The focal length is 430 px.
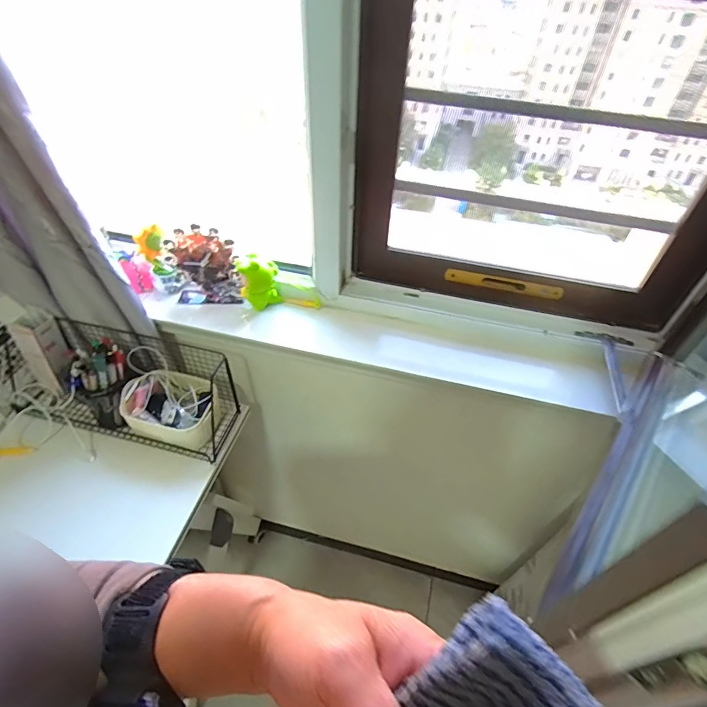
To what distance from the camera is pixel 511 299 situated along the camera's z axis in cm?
75.7

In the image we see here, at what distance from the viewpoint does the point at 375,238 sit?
2.433ft

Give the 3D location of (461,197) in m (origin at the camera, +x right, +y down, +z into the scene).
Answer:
(0.179, -0.258, 0.713)

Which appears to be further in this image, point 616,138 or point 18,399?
point 18,399

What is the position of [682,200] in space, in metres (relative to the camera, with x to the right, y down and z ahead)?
(0.484, -0.226, 0.634)

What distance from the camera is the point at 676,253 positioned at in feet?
2.052

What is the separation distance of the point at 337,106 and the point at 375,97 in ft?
0.207

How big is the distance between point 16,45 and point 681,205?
88.2cm

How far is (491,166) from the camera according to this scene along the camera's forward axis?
2.224 feet

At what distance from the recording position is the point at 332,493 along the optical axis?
1208 millimetres

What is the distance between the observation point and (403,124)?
61.3 cm

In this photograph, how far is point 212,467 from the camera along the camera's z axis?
2.485 feet

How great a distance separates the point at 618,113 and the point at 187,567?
75.9 cm

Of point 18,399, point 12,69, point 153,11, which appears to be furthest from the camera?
point 18,399

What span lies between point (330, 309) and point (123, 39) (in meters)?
0.539

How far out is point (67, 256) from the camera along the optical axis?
0.634 m

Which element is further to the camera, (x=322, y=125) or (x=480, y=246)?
(x=480, y=246)

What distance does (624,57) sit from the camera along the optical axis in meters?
0.577

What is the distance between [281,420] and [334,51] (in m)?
0.768

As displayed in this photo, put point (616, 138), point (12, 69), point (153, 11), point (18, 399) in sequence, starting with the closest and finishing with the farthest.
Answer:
point (12, 69) < point (616, 138) < point (153, 11) < point (18, 399)

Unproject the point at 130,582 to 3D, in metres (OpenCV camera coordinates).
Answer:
(-0.136, 0.139, 0.262)

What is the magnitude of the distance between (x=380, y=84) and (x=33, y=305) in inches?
27.81

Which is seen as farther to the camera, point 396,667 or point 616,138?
point 616,138
